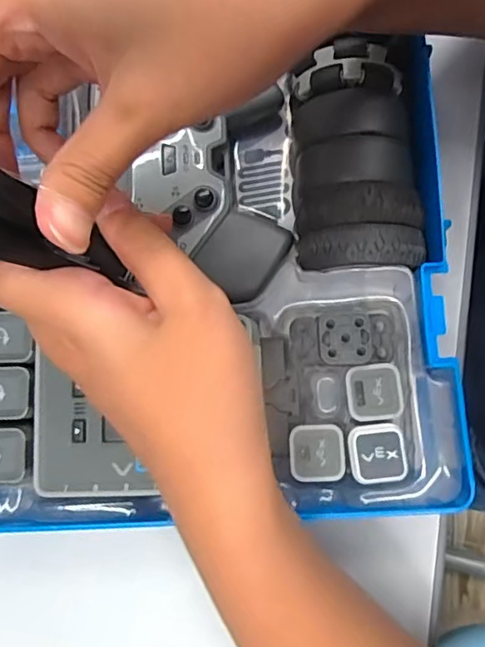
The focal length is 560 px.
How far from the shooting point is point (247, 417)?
19.2 cm

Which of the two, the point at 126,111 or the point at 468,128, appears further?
the point at 468,128

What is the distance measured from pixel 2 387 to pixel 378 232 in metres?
0.186

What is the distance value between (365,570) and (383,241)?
17.3 cm

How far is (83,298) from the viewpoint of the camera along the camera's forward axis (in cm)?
18.6

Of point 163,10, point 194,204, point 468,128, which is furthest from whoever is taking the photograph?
point 468,128

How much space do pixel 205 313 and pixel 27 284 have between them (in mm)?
60

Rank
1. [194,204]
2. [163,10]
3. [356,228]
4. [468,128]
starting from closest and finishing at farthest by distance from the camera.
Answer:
[163,10] < [356,228] < [194,204] < [468,128]

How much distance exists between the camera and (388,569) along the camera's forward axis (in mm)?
300

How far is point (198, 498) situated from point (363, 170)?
165 millimetres

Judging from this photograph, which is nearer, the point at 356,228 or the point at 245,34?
the point at 245,34

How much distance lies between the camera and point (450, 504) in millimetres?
240

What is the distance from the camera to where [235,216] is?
0.946ft

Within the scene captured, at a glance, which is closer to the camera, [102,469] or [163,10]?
[163,10]

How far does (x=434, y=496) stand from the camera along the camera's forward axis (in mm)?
242

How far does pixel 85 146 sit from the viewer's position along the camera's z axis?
16.3 cm

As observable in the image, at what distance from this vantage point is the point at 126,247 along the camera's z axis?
0.203 m

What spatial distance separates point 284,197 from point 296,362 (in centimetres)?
10.2

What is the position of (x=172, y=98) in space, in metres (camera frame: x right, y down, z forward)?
(-0.019, -0.064, 0.154)

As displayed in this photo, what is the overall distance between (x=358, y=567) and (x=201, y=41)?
0.869 ft

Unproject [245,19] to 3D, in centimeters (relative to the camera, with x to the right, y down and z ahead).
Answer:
(0.1, -8.1, 14.2)

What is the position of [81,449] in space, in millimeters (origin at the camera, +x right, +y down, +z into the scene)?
(-71, 55, 258)

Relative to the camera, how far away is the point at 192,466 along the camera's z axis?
19.3 cm
